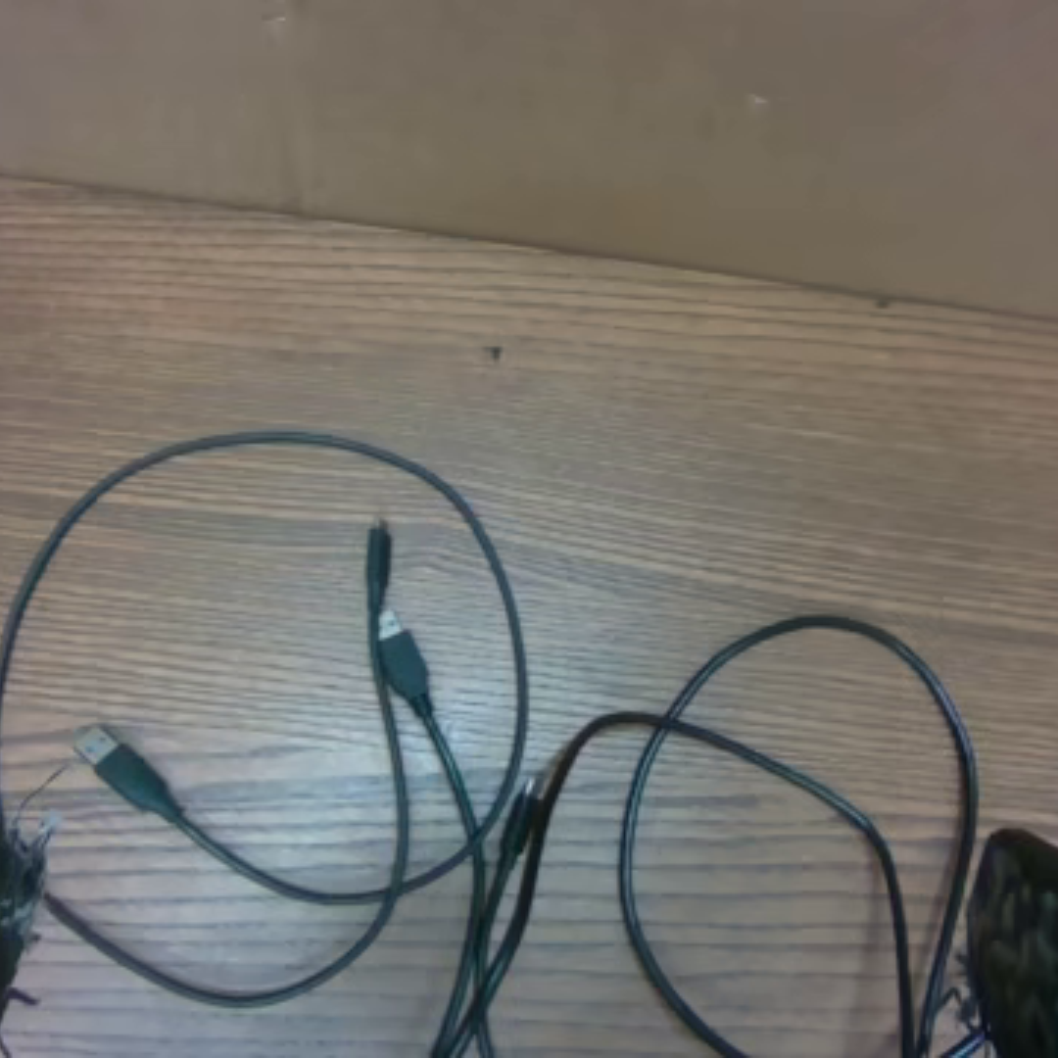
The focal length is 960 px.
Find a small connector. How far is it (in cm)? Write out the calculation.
Position in the image: (124, 768)
Edges: (78, 732), (180, 816)
Apparent span = sqrt((180 - 78)^2 + (816 - 732)^2) = 132 px
Actual span ≈ 5.4 cm
Depth = focal length * actual span / apparent span = 960 * 5.4 / 132 = 39.3 cm
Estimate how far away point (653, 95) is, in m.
0.39
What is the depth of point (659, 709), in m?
0.41
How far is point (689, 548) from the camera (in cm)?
43.4
